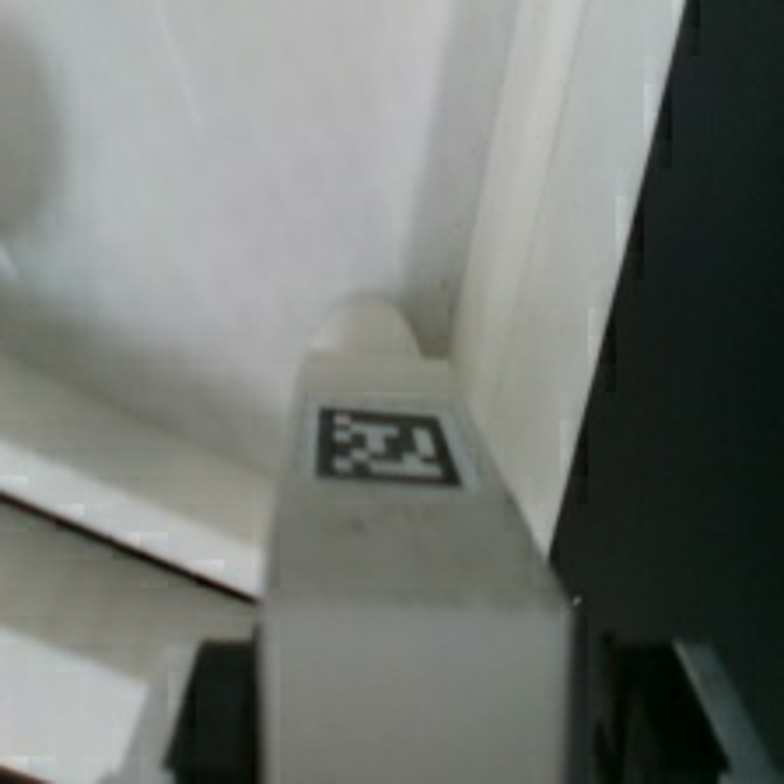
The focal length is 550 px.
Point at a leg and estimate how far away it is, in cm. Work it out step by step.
Pixel: (393, 526)
Edge pixels: (271, 542), (530, 542)
Span in pixels = 530 - 271 = 259 px
True span ~ 3.3 cm
Depth = focal length * true span / span in pixels = 550 * 3.3 / 259 = 7.0 cm
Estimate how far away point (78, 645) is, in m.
0.123
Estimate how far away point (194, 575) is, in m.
0.143
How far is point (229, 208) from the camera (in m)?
0.133
